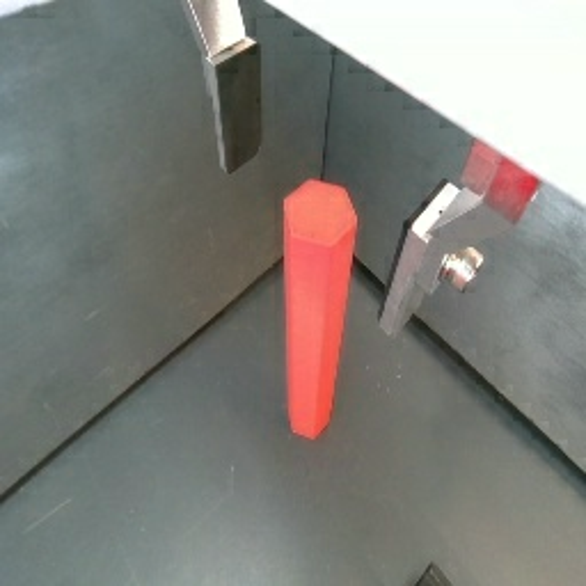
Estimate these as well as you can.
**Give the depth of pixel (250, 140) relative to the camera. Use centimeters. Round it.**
around 13 cm

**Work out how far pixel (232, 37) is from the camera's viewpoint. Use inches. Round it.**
around 5 in

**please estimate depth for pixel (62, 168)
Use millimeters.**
around 251 mm

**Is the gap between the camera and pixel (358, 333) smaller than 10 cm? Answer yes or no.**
no

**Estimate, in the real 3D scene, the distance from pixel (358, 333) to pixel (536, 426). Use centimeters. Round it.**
around 14 cm

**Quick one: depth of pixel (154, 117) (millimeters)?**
around 280 mm

